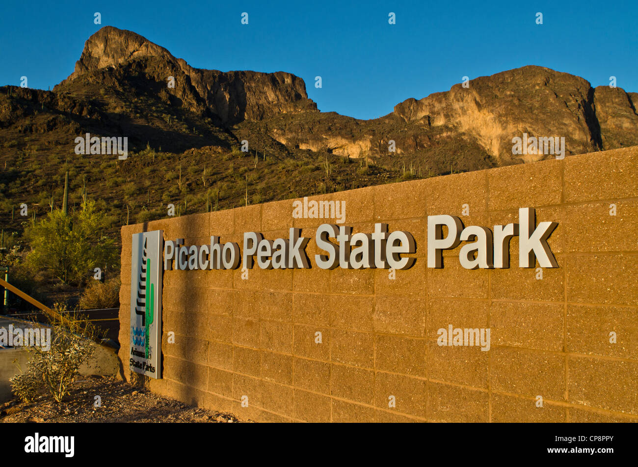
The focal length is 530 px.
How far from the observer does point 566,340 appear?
155 inches

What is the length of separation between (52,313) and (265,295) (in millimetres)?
4835

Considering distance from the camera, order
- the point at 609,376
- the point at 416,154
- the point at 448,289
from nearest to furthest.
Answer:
the point at 609,376 < the point at 448,289 < the point at 416,154

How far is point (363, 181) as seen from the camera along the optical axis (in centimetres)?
3684

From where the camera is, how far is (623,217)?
3.73m

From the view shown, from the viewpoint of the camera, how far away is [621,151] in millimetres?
3789

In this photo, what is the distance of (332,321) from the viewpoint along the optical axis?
582 cm

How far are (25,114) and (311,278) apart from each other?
59.3 metres

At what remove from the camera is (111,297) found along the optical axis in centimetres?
2341

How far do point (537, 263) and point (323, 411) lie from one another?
9.54ft

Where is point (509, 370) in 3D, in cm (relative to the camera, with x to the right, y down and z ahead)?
(152, 110, 425)

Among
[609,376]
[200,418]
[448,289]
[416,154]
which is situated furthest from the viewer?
[416,154]

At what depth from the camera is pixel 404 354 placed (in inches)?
199

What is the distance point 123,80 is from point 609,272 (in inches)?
3252

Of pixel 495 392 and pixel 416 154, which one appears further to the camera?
pixel 416 154

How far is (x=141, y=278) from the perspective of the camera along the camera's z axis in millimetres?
9461

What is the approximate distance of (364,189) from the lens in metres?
5.70

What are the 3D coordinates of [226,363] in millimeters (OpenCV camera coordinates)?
(-1268, 1783, 7316)

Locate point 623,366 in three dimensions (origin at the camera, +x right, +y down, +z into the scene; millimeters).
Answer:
(2084, 908, 3658)

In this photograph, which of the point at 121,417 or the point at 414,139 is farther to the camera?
the point at 414,139

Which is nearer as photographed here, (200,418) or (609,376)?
(609,376)

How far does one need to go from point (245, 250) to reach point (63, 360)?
3.91m

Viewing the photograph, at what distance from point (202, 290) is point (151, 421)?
1912 millimetres
